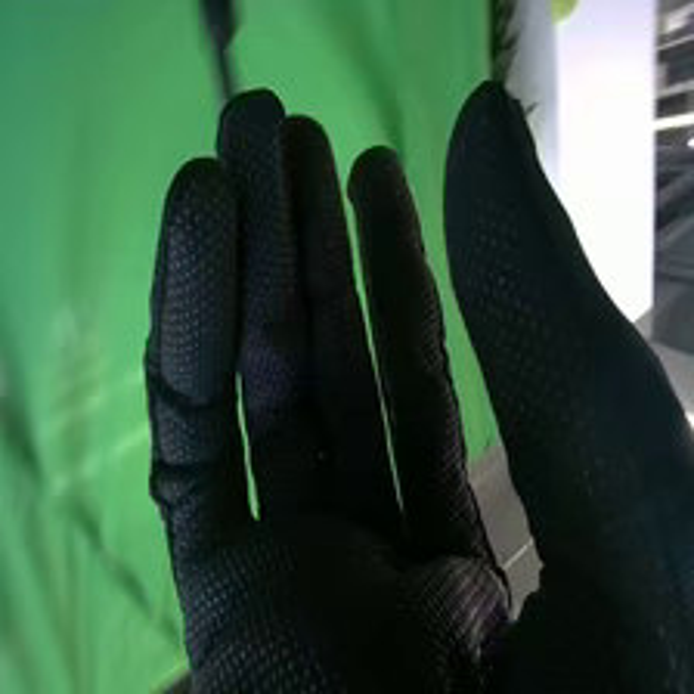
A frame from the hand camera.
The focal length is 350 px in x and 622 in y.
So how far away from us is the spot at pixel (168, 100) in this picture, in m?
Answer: about 1.043 m
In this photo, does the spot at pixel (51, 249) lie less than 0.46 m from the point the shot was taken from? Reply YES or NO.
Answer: NO
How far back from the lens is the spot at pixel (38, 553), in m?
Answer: about 1.047 m
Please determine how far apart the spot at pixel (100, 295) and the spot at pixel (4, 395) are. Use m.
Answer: about 0.283 m
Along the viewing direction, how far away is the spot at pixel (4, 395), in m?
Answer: about 0.980 m
